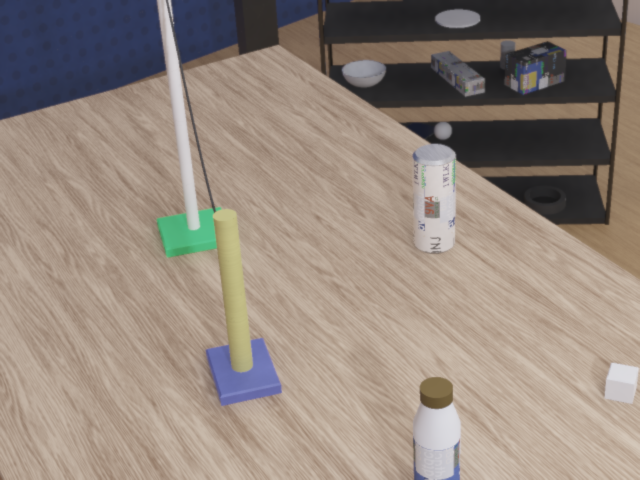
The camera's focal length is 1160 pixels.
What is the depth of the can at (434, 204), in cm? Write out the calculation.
Physical size: about 14.0 cm
Edges: (434, 144), (434, 253)
Size in the image = 253 - 144 = 109 px
Depth = focal length * physical size / size in the image = 1160 * 14.0 / 109 = 149.0 cm
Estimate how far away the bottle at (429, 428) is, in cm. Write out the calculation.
Physical size: about 4.1 cm
Edges: (413, 428), (459, 428)
Size in the image = 459 - 413 = 46 px
Depth = focal length * physical size / size in the image = 1160 * 4.1 / 46 = 103.4 cm
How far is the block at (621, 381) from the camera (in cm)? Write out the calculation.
Physical size: about 3.7 cm
Edges: (618, 400), (625, 365)
Size in the image = sqrt((625 - 618)^2 + (400 - 365)^2) = 36 px
Depth = focal length * physical size / size in the image = 1160 * 3.7 / 36 = 119.2 cm
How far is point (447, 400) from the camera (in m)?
1.03
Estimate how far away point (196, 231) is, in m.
1.53
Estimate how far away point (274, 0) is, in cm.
300.6
